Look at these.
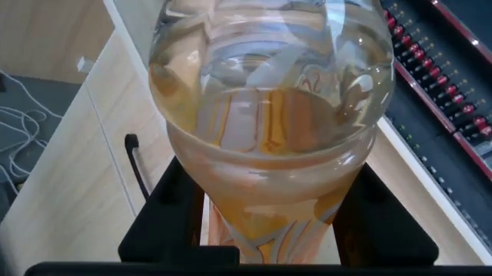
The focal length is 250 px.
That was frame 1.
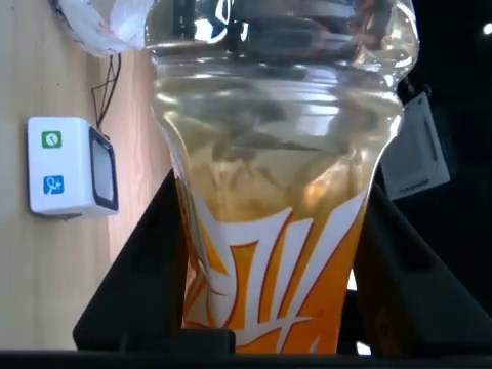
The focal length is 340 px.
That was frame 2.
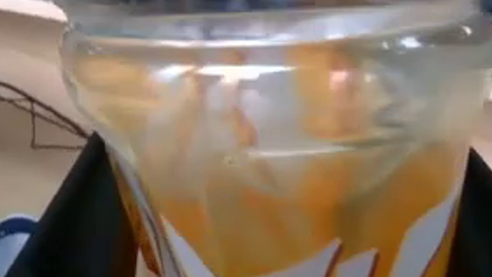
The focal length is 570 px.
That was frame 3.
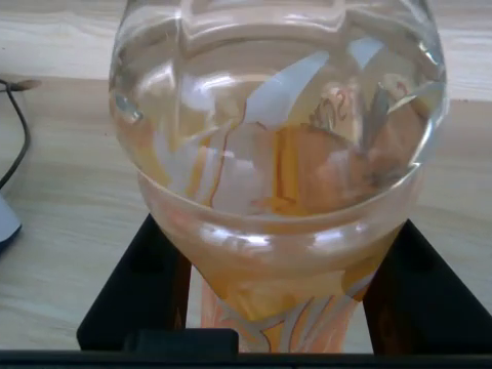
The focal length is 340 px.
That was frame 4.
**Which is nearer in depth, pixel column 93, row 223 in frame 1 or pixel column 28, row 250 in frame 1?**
Pixel column 93, row 223 in frame 1.

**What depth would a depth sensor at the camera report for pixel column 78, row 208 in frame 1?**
503 mm.

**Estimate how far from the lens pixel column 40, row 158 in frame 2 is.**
317 mm.

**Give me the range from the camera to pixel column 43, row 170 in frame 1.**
576 mm.

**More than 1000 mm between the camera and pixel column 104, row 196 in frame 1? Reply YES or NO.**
NO.

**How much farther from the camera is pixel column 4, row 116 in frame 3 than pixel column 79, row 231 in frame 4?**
476 mm.

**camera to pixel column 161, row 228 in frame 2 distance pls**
91 mm.

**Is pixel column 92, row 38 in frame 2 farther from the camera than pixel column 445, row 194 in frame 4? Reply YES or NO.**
YES.

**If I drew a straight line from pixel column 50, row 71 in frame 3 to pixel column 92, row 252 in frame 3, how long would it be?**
744 mm.

